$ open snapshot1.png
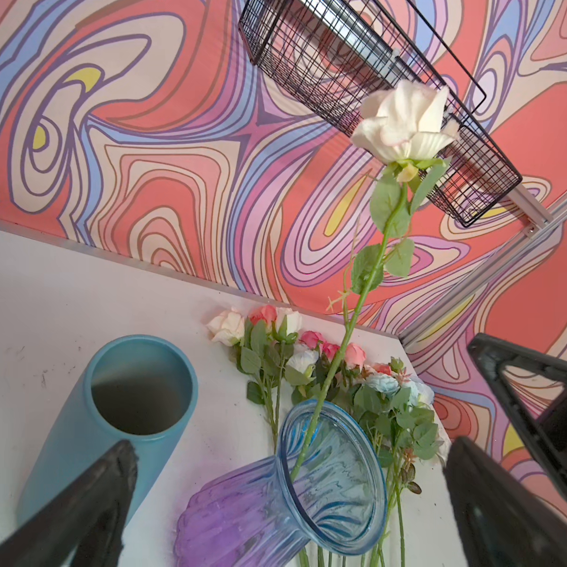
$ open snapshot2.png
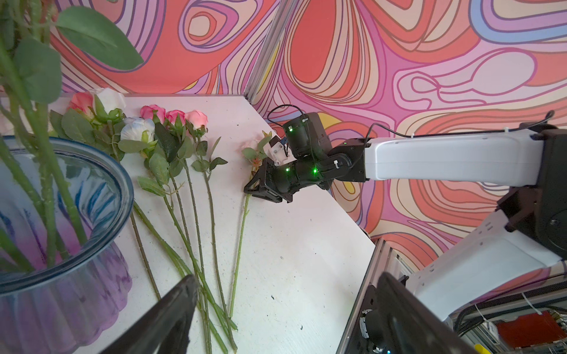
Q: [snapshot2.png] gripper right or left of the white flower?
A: right
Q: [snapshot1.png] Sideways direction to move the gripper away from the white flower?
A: left
